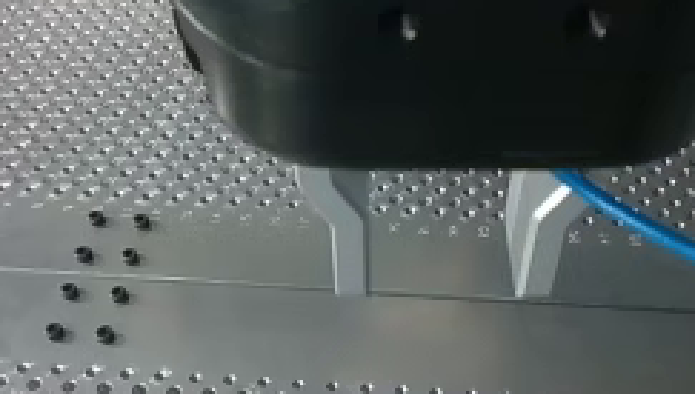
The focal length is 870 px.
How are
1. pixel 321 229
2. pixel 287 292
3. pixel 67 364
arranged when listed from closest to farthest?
pixel 67 364
pixel 287 292
pixel 321 229

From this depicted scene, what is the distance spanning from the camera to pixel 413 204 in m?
0.592

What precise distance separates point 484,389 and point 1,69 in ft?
1.480

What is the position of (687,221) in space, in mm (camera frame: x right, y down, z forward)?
(228, 16, 578)

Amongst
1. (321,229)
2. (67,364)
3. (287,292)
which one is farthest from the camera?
(321,229)

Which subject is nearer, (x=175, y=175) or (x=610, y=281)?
(x=610, y=281)

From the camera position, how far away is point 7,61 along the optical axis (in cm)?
69.9

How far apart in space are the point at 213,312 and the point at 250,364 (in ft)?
0.149

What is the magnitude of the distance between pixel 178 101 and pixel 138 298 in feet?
0.604

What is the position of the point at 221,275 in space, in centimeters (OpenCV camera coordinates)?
(-8.0, 5.0, 55.1)

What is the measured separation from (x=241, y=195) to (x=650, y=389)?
29.2 cm

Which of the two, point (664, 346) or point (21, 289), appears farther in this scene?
point (21, 289)

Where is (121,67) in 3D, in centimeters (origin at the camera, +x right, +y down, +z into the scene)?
(-17.6, -10.1, 69.4)

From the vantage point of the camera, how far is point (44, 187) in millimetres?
606

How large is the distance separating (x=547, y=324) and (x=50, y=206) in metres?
0.337

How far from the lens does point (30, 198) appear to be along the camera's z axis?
0.600 meters

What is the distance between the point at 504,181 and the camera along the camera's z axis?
0.605 meters

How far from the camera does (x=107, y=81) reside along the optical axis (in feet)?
2.237

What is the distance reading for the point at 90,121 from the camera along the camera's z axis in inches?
25.66

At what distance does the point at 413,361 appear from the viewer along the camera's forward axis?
50.6cm

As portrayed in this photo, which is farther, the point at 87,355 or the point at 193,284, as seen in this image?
the point at 193,284

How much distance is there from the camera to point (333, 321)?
1.730 feet

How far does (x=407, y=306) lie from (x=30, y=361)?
0.740 feet
